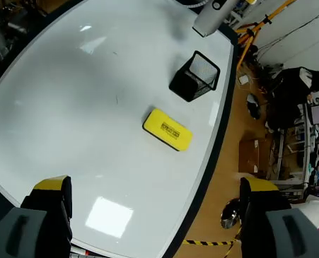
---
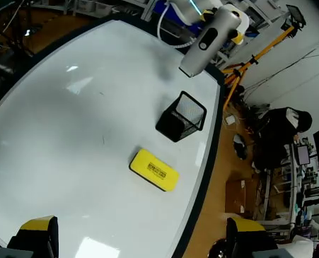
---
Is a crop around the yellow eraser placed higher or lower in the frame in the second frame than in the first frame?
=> Lower
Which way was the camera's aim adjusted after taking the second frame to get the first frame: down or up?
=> Down
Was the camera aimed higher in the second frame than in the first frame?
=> Yes
